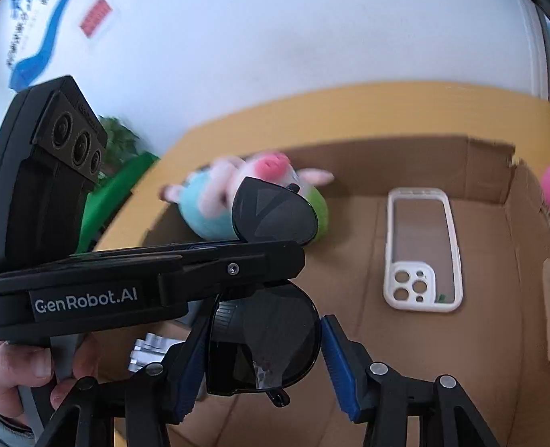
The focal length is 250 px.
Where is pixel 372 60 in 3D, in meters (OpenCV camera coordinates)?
(0.269, -0.462, 0.541)

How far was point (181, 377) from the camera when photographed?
67 millimetres

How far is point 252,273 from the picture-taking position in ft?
0.329

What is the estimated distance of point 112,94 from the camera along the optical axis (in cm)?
87.6

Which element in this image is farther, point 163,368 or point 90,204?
point 90,204

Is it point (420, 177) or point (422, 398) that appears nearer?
point (422, 398)

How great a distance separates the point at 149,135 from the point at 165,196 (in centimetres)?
96.5

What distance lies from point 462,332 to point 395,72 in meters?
0.670

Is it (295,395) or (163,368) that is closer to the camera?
(163,368)

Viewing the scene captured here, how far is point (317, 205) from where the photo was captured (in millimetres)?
241

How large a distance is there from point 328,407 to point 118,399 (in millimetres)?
172

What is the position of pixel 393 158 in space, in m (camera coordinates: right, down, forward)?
(0.126, -0.073, 0.240)

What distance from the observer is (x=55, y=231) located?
0.067 m

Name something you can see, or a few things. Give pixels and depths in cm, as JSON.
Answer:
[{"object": "sunglasses", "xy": [273, 331], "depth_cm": 10.8}]

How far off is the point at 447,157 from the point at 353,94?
465 mm

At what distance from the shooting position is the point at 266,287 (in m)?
0.113

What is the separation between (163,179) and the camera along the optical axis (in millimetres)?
676

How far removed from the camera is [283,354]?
0.105 m
